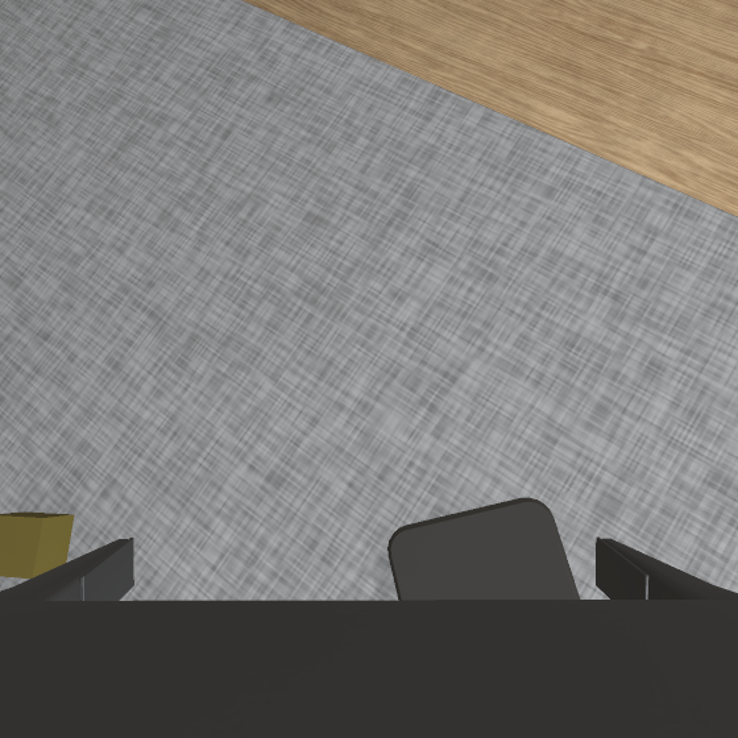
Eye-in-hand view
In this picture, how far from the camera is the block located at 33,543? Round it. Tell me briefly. Roughly 20 cm.
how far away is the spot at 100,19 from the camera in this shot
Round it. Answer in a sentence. I'd estimate 29 cm.
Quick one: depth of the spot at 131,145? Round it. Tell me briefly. Roughly 26 cm from the viewpoint.
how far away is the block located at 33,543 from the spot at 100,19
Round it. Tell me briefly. About 31 cm apart.
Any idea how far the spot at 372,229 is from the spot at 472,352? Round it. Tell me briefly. approx 8 cm
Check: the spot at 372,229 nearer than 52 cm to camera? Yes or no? yes
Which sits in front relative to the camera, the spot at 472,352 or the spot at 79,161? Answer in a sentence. The closer one is the spot at 472,352.
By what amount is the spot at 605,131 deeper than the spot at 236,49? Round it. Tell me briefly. Just about 94 cm.
